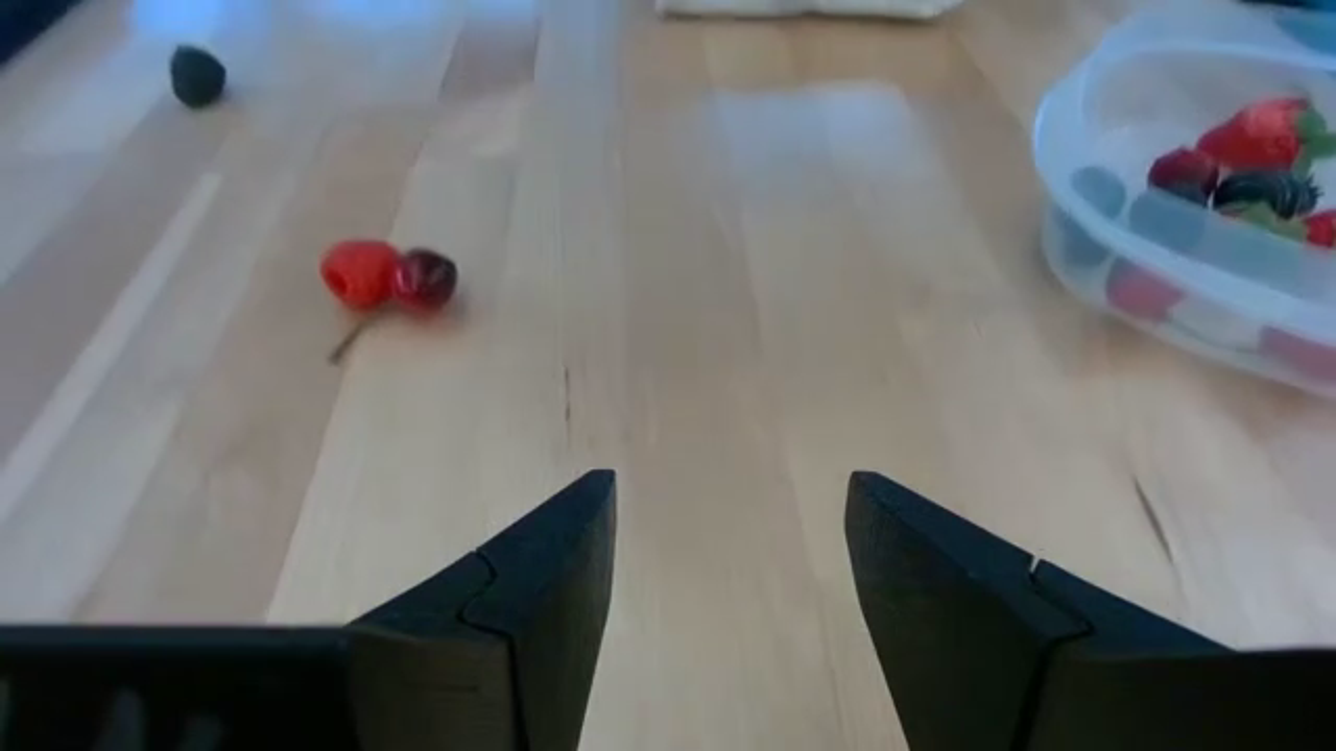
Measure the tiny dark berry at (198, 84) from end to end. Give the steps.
Real span ≈ 2.9 cm
Edges: (198, 46), (198, 109)
Span in pixels = 109 − 46 = 63 px
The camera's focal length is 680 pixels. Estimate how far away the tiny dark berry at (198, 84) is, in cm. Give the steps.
Distance = focal length × real span ÷ span in pixels = 680 × 2.9 ÷ 63 = 31.3 cm
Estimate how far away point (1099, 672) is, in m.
0.052
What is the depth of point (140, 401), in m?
0.213
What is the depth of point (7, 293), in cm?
24.4
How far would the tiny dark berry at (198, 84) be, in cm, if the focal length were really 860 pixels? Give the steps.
Distance = focal length × real span ÷ span in pixels = 860 × 2.9 ÷ 63 = 39.6 cm
